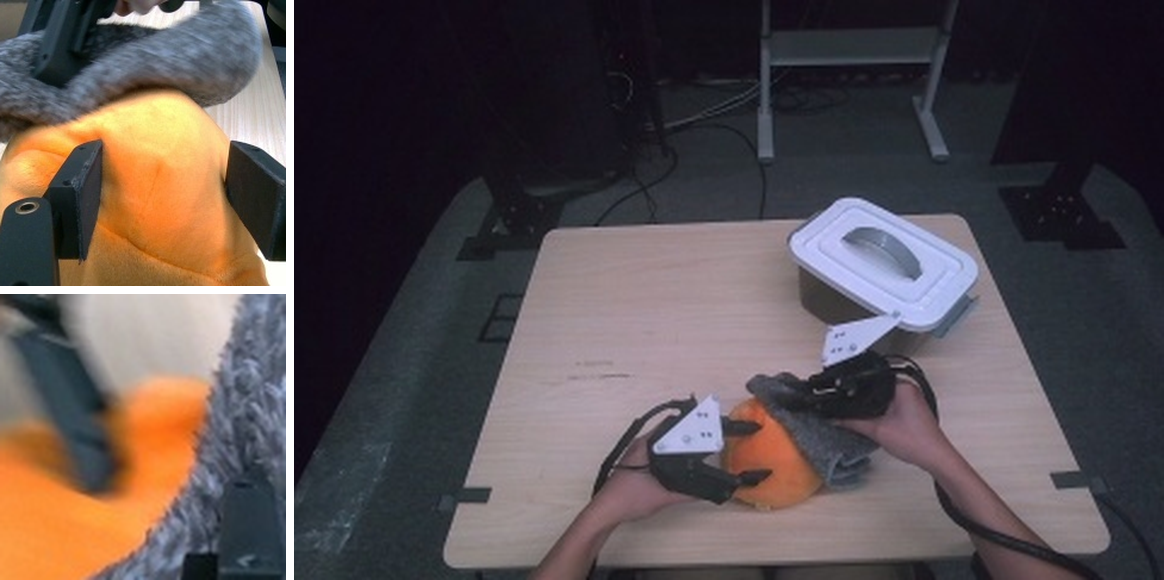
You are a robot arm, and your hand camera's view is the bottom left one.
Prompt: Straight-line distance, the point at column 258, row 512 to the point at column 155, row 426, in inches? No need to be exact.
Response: 2 inches.

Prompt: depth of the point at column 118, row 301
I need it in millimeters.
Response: 336 millimeters.

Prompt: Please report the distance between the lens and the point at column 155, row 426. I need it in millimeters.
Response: 138 millimeters.

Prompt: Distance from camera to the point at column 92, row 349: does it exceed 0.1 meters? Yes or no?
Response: Yes.

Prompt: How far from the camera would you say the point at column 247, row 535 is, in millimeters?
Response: 77 millimeters.

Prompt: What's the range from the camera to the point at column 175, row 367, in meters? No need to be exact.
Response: 0.29 meters.

